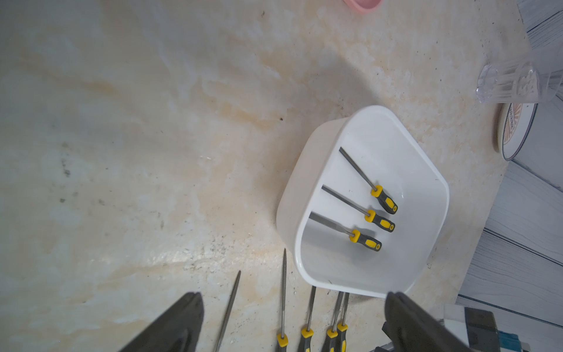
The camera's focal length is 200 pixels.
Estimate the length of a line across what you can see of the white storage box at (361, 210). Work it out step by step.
Real size ≈ 16.2 cm
Opposite edges: (329, 288), (399, 121)
Size in the image = sqrt((399 - 329)^2 + (288 - 121)^2) = 181 px
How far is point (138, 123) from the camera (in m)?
0.142
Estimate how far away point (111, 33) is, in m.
0.125
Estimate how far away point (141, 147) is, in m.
0.146
